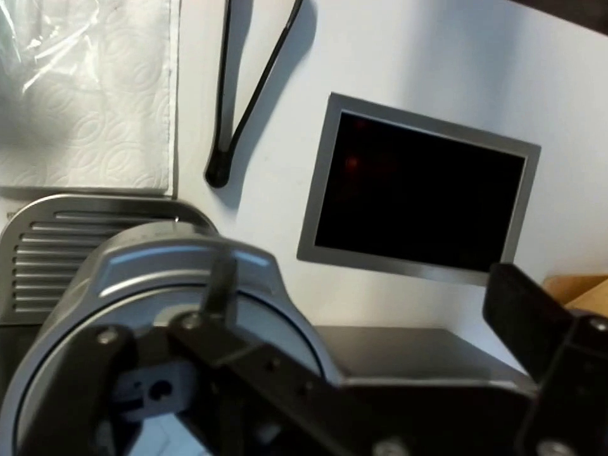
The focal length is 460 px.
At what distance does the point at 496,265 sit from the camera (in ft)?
0.513

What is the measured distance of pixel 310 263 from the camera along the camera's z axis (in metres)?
0.517

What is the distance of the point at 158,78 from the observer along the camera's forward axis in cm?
42.2

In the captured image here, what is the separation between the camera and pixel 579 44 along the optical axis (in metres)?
0.571

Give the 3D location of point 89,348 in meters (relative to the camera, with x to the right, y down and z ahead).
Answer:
(-0.048, 0.027, 0.100)

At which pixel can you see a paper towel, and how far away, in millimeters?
(112,140), 418 millimeters

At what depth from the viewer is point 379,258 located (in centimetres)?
54.2

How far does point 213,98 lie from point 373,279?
0.271 metres

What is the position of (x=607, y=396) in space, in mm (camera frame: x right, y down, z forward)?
(55, 31, 88)

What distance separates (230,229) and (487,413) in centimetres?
40.5

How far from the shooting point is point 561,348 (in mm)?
103

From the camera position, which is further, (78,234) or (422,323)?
(422,323)

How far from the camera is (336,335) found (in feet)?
1.695

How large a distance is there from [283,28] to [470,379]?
37.9cm

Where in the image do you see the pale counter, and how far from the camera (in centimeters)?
[410, 57], 50.6 centimeters

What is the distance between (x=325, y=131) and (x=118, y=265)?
347 mm

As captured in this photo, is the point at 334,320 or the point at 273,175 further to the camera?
the point at 334,320

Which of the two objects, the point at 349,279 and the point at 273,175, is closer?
the point at 273,175

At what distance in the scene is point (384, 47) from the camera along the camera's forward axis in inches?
19.45
